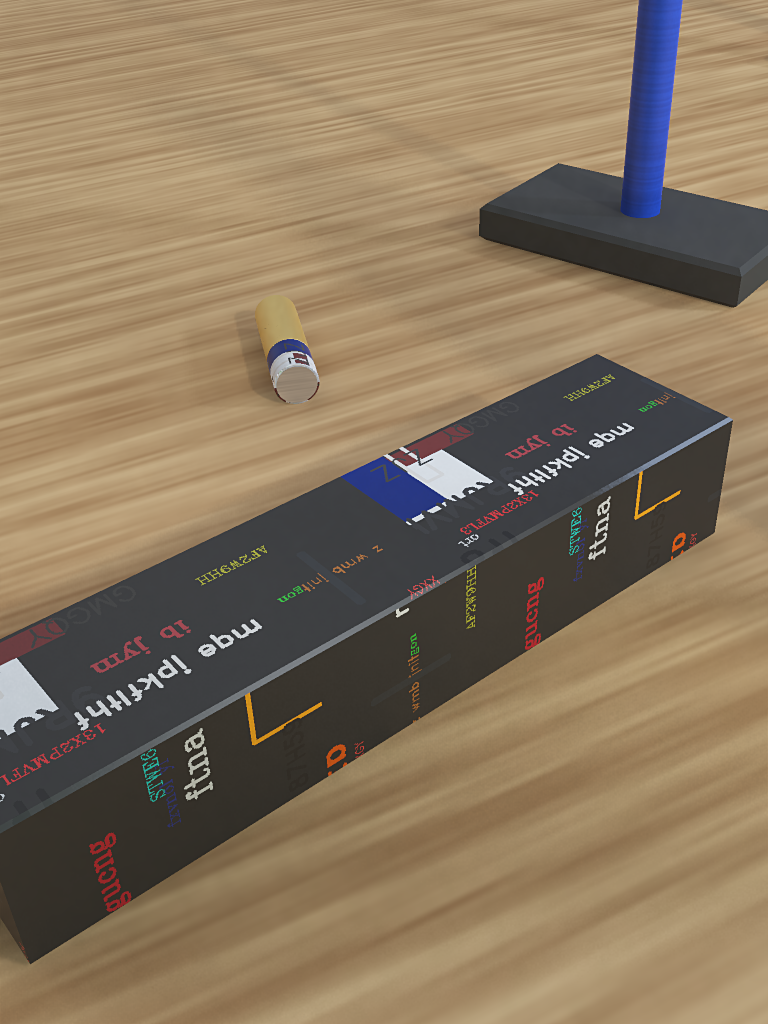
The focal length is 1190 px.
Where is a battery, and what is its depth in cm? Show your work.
Position in the image: (286, 350)
Edge pixels: (265, 355), (306, 343)
Apparent size = √((306 - 265)² + (355 - 343)²) = 43 px
True size ≈ 1.3 cm
Depth = focal length · true size / apparent size = 1190 · 1.3 / 43 = 36.0 cm
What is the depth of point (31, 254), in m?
0.473
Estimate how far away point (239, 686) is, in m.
0.221
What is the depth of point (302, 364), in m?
0.364
